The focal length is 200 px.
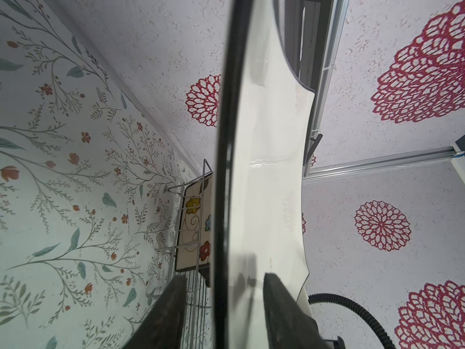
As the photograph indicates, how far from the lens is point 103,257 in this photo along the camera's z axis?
0.293m

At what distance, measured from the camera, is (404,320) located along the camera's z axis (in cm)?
62.5

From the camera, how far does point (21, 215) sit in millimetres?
203

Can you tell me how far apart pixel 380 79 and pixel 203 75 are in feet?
1.386

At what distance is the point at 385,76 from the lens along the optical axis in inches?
18.57

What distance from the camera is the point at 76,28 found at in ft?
1.042

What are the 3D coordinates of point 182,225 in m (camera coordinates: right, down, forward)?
(-0.127, 0.117, 0.482)

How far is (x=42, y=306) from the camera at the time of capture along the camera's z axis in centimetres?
20.9

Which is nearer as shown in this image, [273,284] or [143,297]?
[273,284]

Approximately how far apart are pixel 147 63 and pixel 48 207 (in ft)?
1.031

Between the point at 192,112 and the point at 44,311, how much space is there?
455mm

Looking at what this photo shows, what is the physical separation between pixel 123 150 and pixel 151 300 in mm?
283

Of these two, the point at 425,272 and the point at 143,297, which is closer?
the point at 143,297

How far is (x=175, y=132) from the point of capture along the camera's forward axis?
593 millimetres

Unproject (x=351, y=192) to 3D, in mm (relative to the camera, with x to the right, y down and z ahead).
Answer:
(479, 69, 811)

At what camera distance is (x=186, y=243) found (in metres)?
0.441
